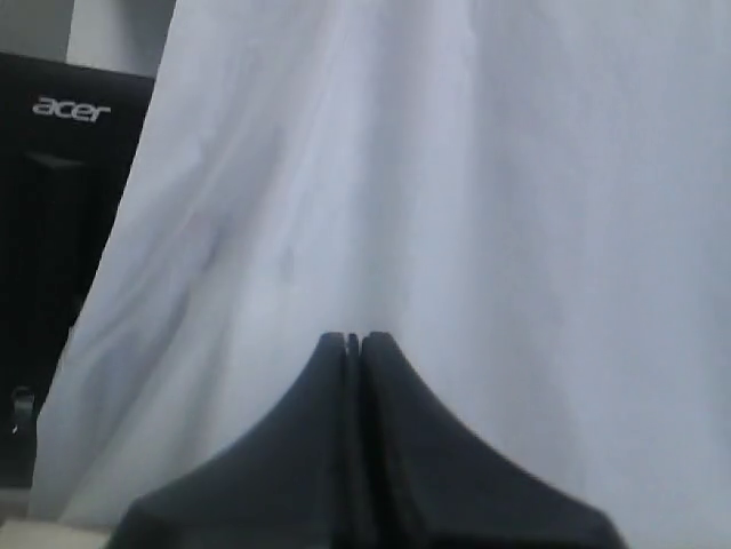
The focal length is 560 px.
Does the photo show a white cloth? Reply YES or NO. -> YES.
